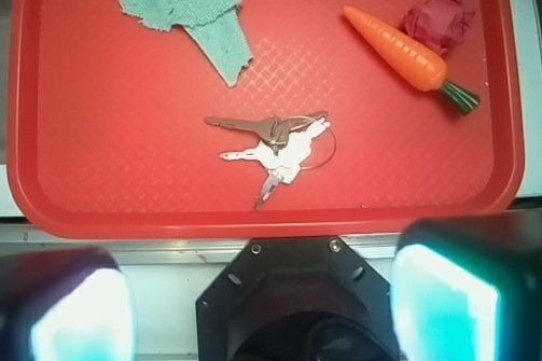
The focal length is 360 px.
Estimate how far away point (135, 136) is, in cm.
28.8
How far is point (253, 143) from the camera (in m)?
0.29
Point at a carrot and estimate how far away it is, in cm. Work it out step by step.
Position in the image: (398, 50)
Opposite edges: (349, 7), (472, 109)
Apparent span = sqrt((472 - 349)**2 + (109 - 7)**2) = 160 px
Physical span ~ 12.4 cm
Distance from the camera = focal length * physical span / apparent span = 360 * 12.4 / 160 = 27.9 cm
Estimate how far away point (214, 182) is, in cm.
28.7
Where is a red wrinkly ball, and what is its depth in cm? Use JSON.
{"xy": [438, 23], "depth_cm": 25.9}
